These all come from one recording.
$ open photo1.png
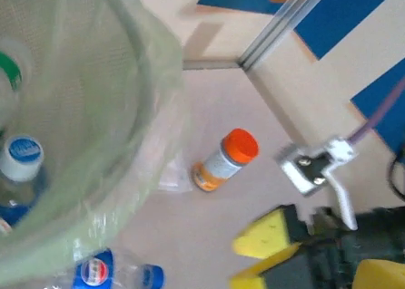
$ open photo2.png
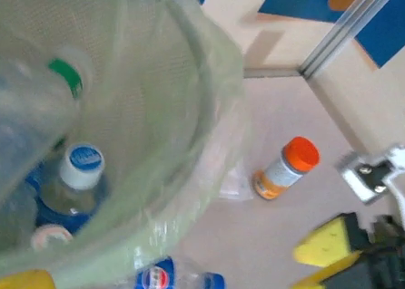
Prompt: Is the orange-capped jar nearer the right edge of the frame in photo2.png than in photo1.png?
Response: yes

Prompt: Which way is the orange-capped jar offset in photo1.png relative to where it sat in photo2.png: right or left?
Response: left

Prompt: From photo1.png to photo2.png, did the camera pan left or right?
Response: left

